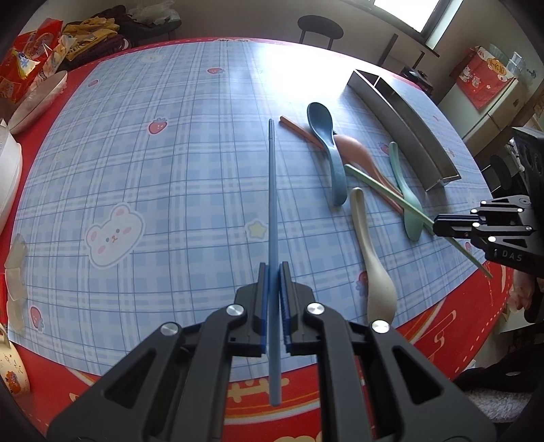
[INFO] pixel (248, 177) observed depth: 0.203 m
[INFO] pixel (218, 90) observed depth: 0.255 m
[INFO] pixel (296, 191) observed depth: 0.208 m
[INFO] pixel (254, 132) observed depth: 0.232 m
